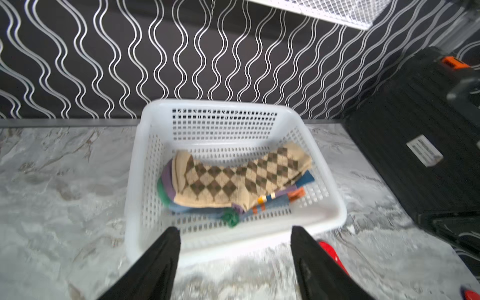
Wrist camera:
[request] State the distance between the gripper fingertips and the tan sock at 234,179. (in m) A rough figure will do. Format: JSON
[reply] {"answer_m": 0.24}
